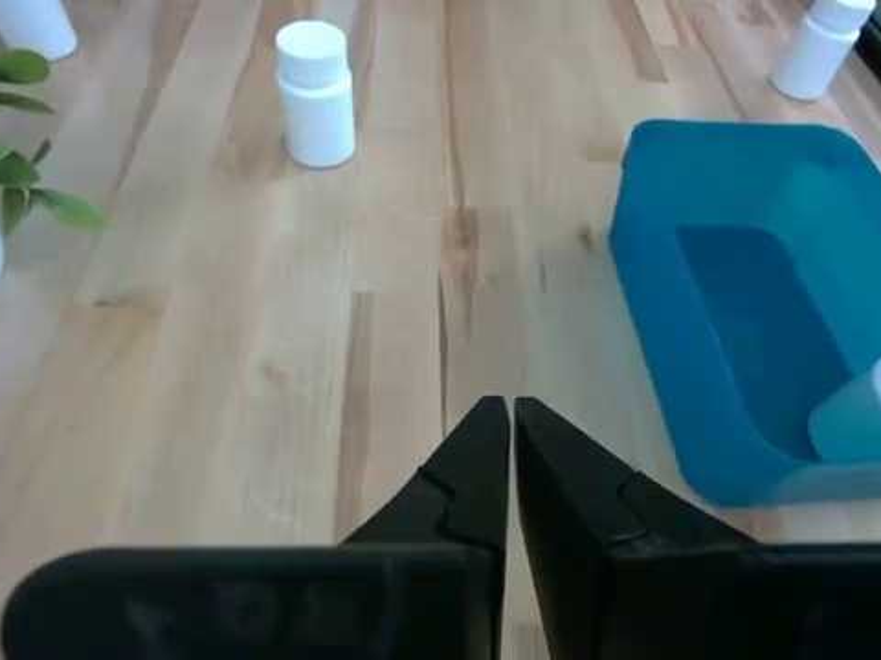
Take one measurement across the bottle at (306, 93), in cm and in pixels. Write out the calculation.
Real size ≈ 3.7 cm
Endpoints: (282, 95), (352, 91)
Apparent size = √((352 − 282)² + (95 − 91)²) = 70 px
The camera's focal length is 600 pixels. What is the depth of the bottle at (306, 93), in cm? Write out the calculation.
Depth = focal length × real size ÷ apparent size = 600 × 3.7 ÷ 70 = 31.7 cm
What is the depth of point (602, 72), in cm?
44.5
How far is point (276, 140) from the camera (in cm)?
36.2
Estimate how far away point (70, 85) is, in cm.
37.3
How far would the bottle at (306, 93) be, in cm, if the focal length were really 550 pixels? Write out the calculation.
Depth = focal length × real size ÷ apparent size = 550 × 3.7 ÷ 70 = 29.1 cm
